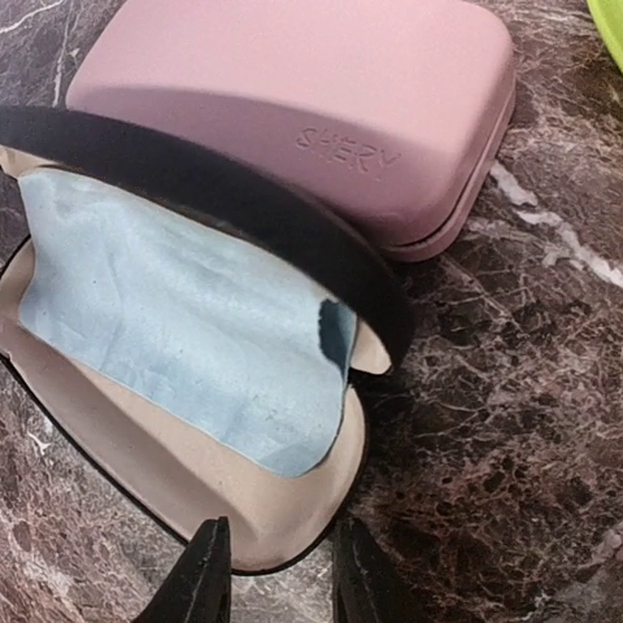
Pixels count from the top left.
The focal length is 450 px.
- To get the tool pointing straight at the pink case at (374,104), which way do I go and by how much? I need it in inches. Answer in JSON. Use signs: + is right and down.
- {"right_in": 0.8, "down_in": -3.5}
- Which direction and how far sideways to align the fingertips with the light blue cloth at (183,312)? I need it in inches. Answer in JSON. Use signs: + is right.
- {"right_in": -1.0}
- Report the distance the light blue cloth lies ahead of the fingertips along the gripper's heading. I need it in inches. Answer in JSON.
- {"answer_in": 1.6}
